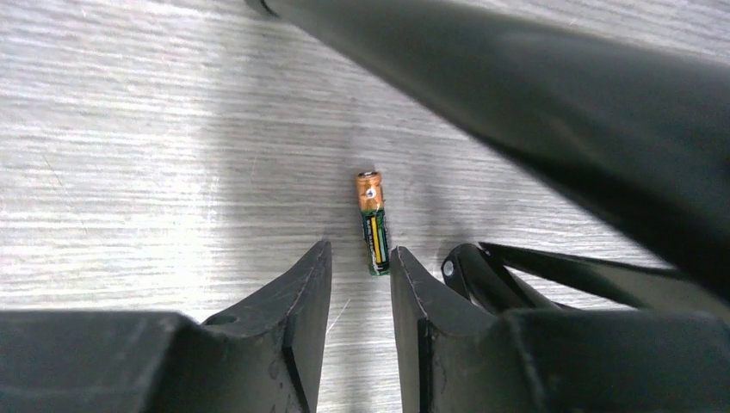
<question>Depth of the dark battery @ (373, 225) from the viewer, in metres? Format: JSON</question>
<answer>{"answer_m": 0.150}</answer>
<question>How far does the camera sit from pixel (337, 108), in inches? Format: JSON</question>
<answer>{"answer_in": 5.5}</answer>
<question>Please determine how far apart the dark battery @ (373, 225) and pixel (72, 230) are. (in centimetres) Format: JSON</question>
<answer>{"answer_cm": 10.6}</answer>
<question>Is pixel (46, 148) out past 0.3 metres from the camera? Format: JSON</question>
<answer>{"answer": false}</answer>
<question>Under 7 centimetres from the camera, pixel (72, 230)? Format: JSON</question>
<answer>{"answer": false}</answer>
